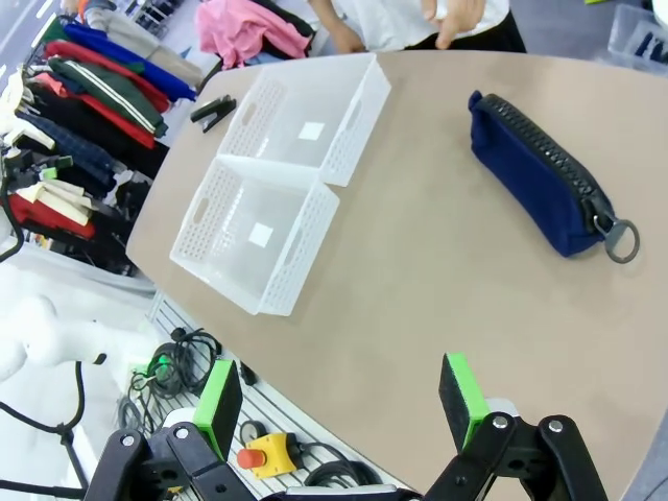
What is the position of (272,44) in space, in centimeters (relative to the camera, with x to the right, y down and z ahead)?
(-37.1, -129.4, 202.8)

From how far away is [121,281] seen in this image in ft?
7.14

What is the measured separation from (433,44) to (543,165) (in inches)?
19.45

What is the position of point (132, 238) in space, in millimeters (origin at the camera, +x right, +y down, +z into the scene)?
(-582, -57, 988)

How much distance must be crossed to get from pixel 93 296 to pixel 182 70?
2.25m

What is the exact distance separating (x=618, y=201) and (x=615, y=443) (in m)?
0.26

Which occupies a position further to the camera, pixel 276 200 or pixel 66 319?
pixel 66 319

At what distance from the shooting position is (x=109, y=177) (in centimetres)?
171.1

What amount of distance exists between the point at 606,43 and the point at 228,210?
1.76 meters

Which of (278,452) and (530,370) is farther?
(278,452)

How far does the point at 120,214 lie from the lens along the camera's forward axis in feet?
10.28

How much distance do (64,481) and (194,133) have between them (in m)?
1.36

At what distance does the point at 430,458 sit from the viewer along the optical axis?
1.239 feet

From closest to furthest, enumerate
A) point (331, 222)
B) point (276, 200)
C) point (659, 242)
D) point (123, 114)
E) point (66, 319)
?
point (659, 242)
point (331, 222)
point (276, 200)
point (66, 319)
point (123, 114)

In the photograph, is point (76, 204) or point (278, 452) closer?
point (278, 452)

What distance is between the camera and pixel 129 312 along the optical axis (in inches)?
75.18

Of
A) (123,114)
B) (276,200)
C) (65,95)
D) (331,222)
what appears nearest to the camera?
(331,222)

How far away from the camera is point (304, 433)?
2.100ft

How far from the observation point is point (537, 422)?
0.33 m

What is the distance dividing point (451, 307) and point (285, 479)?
1.534 feet

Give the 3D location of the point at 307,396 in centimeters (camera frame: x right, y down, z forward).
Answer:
(-3.7, 18.9, 49.8)

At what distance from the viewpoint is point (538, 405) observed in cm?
33.2

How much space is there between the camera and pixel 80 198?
169.2 centimetres
